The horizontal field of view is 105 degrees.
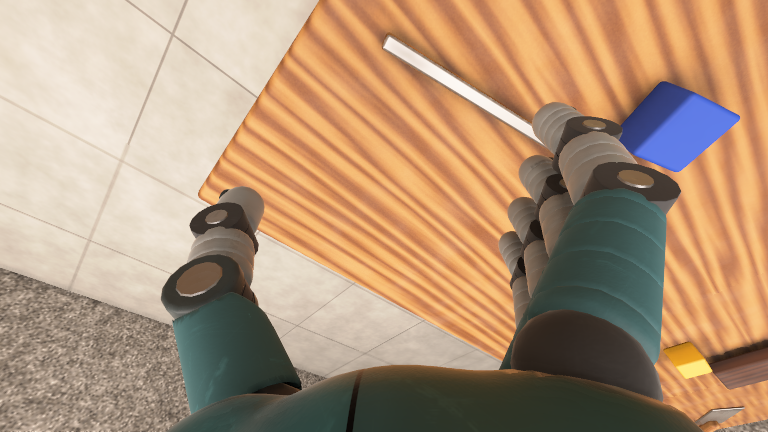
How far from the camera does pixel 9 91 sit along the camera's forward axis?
103.1 cm

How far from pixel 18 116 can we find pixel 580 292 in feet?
5.76

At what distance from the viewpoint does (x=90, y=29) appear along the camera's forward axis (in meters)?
0.92

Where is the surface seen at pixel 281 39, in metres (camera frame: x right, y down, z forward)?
(-0.324, -0.558, 0.941)

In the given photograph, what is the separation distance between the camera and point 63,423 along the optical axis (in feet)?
4.75

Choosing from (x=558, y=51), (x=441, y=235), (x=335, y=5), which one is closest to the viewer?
(x=335, y=5)

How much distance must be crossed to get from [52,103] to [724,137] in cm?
173.4

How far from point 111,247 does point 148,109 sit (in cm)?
88.5

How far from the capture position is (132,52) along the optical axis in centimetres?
95.9

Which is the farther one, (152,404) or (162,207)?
(152,404)

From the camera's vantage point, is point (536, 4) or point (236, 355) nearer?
point (236, 355)

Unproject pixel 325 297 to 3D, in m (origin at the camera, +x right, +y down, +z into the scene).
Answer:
(-0.356, 0.496, 1.811)

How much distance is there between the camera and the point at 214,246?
10.6cm

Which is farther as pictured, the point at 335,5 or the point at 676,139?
the point at 676,139

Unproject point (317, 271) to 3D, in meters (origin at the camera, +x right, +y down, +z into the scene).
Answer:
(-0.370, 0.309, 1.656)

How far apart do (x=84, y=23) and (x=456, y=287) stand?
1.32m

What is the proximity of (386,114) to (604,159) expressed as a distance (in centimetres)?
23.1

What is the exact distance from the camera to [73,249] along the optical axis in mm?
1525

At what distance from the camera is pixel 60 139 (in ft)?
3.76

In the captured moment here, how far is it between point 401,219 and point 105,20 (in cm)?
118.0

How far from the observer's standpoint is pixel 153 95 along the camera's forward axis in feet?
3.43

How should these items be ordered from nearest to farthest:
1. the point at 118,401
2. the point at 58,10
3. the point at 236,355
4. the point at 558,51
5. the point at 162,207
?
the point at 236,355
the point at 558,51
the point at 58,10
the point at 162,207
the point at 118,401

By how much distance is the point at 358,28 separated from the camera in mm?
242
